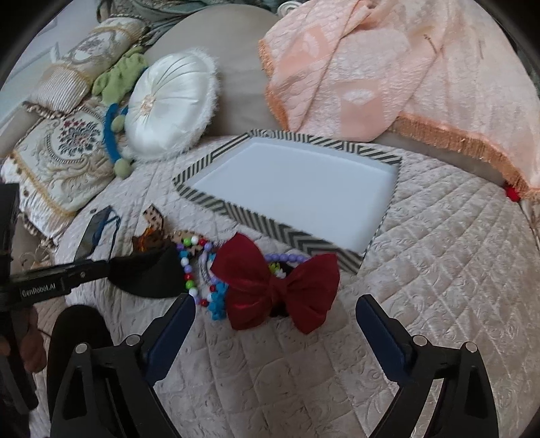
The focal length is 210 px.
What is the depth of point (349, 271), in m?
0.200
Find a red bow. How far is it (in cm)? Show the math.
Location: (280, 286)
Edges: (214, 276), (333, 302)
Size in the image = √((333 - 214)² + (302 - 276)²) = 122 px
Real size ≈ 10.4 cm
Depth = focal length · real size / size in the image = 210 · 10.4 / 122 = 17.9 cm
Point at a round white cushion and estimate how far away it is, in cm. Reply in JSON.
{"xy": [172, 104], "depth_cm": 42.0}
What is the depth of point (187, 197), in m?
0.336
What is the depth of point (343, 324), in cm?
16.6
